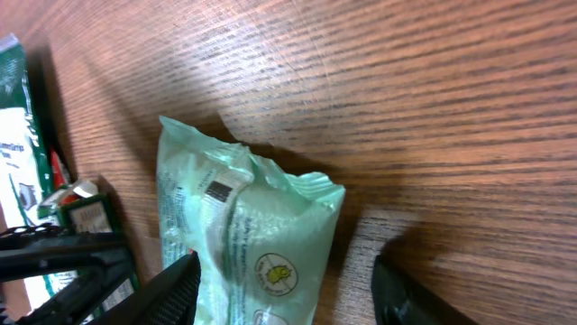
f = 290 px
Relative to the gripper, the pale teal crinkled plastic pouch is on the left.
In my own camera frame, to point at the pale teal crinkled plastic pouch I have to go up.
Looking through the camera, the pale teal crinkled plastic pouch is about 89 millimeters away.
